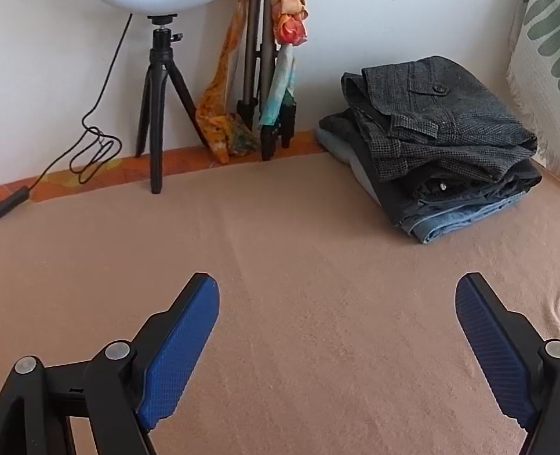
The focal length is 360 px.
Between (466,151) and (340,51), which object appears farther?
(340,51)

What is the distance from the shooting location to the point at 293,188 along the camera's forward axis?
1.545ft

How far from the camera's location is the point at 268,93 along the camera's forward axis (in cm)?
44.0

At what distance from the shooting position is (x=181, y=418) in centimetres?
24.6

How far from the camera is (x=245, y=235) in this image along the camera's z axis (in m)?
0.403

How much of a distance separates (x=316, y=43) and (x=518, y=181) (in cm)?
36.1

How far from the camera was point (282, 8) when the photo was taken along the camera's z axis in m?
0.355

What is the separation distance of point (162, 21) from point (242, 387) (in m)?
0.398

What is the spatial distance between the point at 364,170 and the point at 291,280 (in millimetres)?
177

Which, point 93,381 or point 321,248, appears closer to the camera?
point 93,381

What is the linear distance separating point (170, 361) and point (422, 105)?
1.453ft

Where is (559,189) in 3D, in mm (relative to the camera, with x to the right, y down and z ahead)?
(476, -50, 475)

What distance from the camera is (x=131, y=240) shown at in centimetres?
38.9

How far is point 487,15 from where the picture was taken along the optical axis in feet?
1.736

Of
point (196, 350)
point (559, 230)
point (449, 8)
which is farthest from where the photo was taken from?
point (449, 8)

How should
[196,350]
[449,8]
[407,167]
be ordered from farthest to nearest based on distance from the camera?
[449,8] → [407,167] → [196,350]

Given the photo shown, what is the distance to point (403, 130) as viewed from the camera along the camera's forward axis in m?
0.344

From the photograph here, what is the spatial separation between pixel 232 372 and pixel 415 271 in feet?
0.700

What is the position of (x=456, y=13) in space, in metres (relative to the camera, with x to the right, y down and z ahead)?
(0.319, -0.394, 0.515)

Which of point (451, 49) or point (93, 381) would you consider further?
point (451, 49)

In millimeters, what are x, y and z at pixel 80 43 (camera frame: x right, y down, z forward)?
(-288, -235, 389)

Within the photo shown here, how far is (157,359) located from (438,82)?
512 mm

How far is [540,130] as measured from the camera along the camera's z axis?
1.752ft
